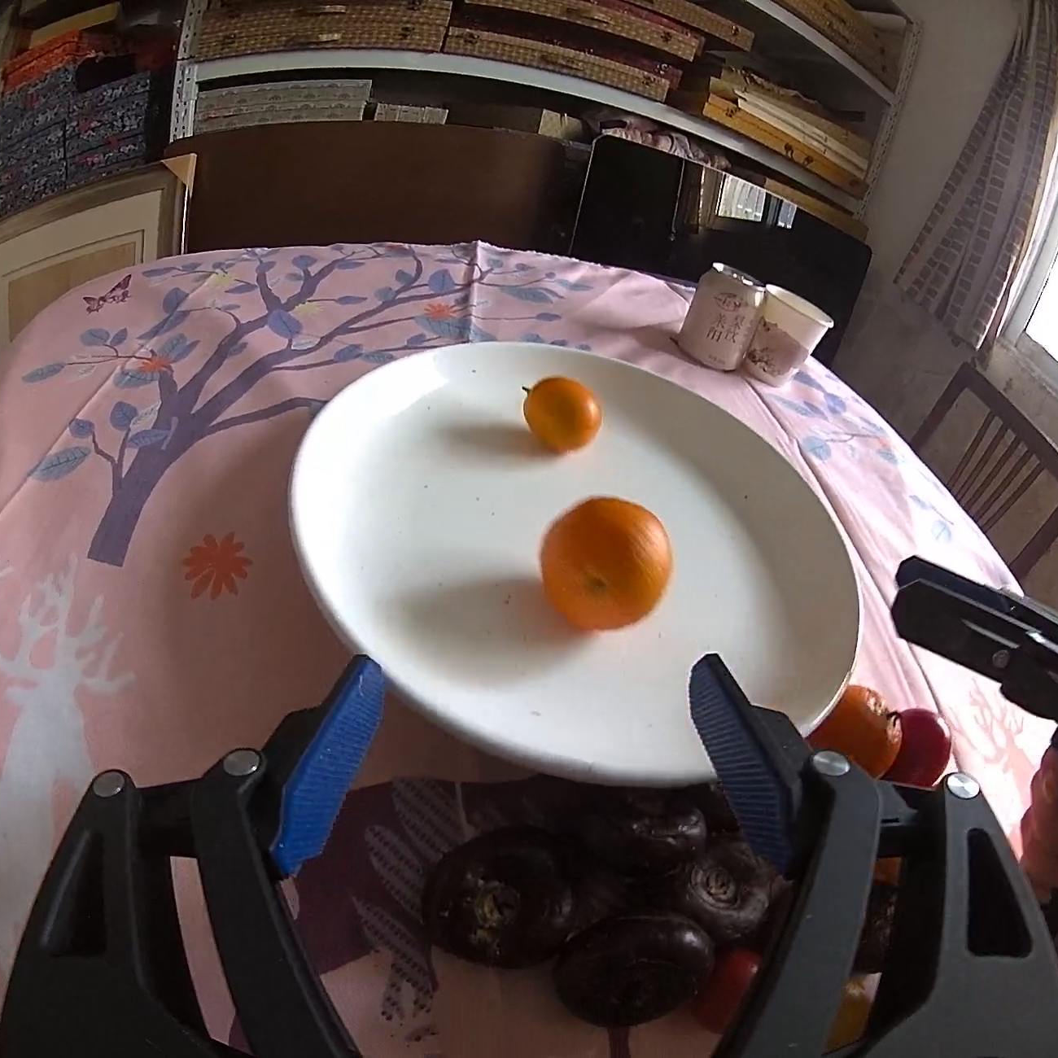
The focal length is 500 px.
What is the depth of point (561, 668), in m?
0.174
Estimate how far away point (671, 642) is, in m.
0.191
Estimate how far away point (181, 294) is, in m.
0.323
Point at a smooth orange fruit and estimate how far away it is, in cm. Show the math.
Location: (606, 556)
Edge pixels: (605, 497), (605, 629)
Size in the image = 629 - 497 = 132 px
Real size ≈ 4.5 cm
Distance from the camera = focal length * real size / size in the image = 500 * 4.5 / 132 = 17.0 cm
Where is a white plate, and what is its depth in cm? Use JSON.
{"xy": [426, 494], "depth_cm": 22.0}
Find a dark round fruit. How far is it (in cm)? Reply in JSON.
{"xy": [498, 898], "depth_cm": 10.8}
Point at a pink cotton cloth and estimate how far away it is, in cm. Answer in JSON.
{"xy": [141, 449], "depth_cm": 20.3}
